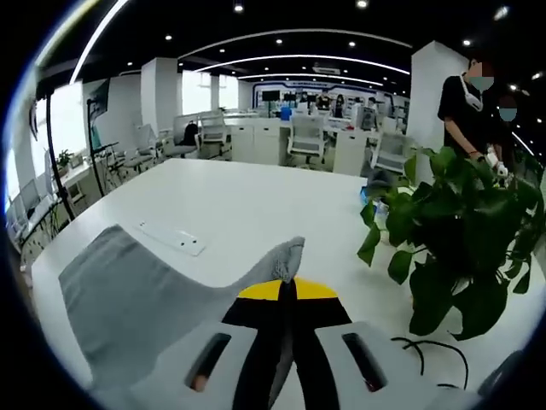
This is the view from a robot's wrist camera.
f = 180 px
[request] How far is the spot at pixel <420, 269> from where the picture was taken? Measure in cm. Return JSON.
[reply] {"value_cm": 18.1}
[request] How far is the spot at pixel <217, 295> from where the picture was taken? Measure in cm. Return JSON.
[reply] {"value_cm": 28.8}
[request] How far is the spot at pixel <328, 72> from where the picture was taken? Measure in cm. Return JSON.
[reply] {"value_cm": 491.9}
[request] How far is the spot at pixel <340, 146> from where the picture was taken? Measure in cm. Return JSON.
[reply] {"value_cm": 227.9}
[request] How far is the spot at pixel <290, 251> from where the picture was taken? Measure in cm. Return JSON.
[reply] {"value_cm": 14.4}
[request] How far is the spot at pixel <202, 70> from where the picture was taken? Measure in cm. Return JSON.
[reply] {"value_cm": 445.5}
